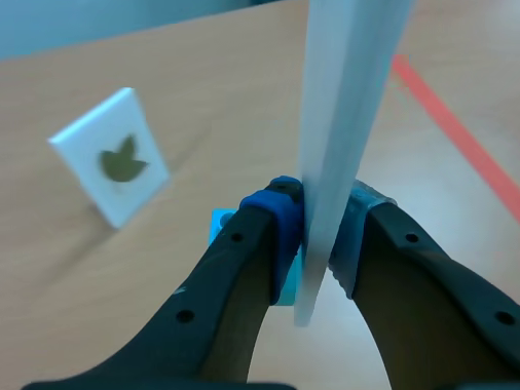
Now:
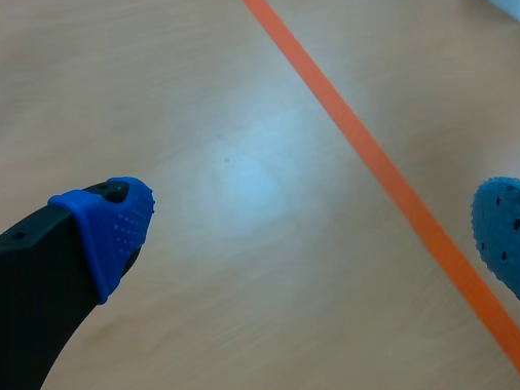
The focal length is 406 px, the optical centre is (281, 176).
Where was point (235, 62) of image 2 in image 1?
[469, 242]
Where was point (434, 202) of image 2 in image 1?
out of view
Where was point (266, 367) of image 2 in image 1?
out of view
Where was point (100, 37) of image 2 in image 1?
hidden
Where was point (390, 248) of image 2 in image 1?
out of view
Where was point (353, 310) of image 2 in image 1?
out of view
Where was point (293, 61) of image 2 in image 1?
out of view
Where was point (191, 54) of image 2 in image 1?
hidden
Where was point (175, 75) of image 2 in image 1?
hidden
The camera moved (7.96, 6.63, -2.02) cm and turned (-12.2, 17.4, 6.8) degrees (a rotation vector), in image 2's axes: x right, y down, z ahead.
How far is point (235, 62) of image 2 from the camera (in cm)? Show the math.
Same point in image 1: (469, 242)
Lens distortion: small
Corrected for the turn = (469, 242) rotated by (12.2, -17.4, -6.8) degrees = (334, 139)
Disparity in x = 334 - 235 = 99 px
Pixels from centre = 334 - 281 = 53 px
Depth = (focal length * move right - pixels from centre * move ahead) / disparity = (406 * 7.96 - 53 * (-2.02)) / 99 = (3231.76 - (-107.06)) / 99 = 3338.82 / 99 = 33.7 cm
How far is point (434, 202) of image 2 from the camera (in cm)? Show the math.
Same point in image 1: out of view, so can't triangulate
Depth ~ 30.2 cm
